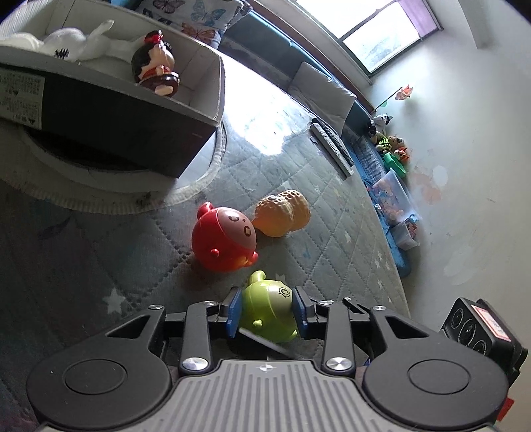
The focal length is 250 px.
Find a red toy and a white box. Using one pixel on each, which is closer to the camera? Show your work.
Red toy: pixel (224, 236), depth ~ 16.4 cm
White box: pixel (91, 102), depth ~ 12.3 cm
Depths: 12.3 < 16.4
Answer: white box
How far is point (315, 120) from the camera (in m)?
0.603
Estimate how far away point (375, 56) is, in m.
2.258
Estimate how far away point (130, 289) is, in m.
0.145
